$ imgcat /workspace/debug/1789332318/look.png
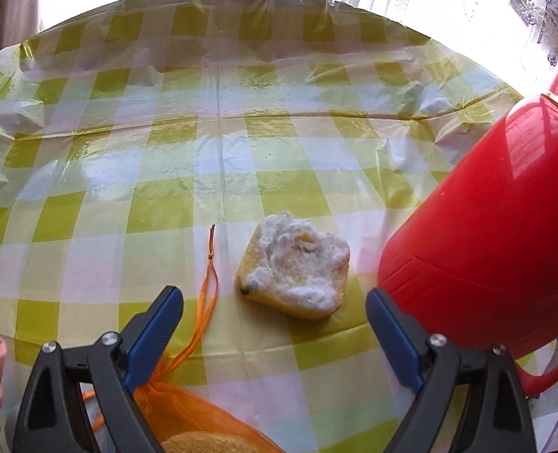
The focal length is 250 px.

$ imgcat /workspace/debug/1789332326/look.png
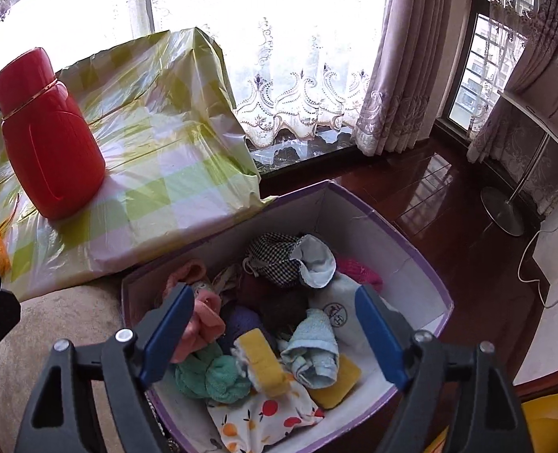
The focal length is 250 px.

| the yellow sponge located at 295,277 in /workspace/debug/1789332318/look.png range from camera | 137 mm |
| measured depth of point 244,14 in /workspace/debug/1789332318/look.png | 280 mm |
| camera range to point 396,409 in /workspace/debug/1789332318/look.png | 116 mm |
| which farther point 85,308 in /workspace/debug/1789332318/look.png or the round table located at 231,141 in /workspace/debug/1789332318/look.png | The round table located at 231,141 in /workspace/debug/1789332318/look.png |
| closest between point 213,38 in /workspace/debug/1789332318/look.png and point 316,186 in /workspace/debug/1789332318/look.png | Point 316,186 in /workspace/debug/1789332318/look.png |
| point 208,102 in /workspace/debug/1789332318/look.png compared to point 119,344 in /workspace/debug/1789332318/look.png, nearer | Point 119,344 in /workspace/debug/1789332318/look.png |
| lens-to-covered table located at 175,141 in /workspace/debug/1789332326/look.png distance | 340 mm |
